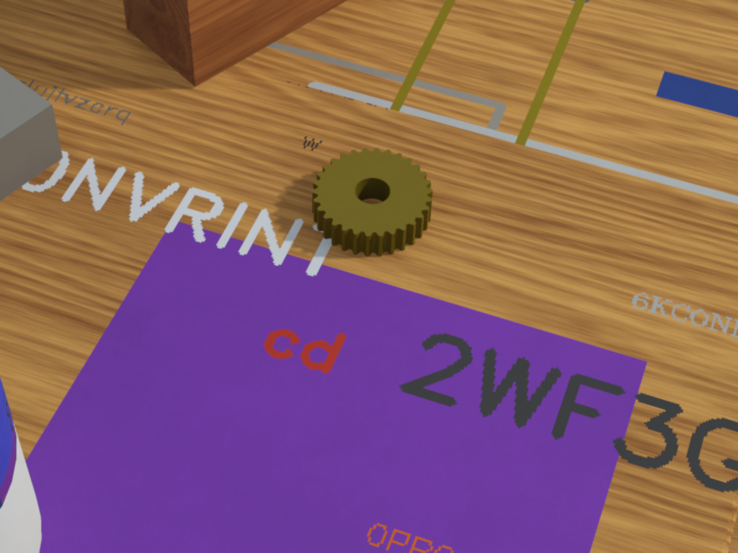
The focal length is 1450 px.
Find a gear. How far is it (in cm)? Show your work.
Location: (372, 219)
Edge pixels: (313, 202), (431, 202)
Size in pixels = 431 − 313 = 118 px
Real size ≈ 3.6 cm
Distance from the camera = focal length × real size ÷ size in pixels = 1450 × 3.6 ÷ 118 = 44.2 cm
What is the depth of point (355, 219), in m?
0.441
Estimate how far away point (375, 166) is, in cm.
45.6
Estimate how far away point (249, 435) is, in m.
0.402
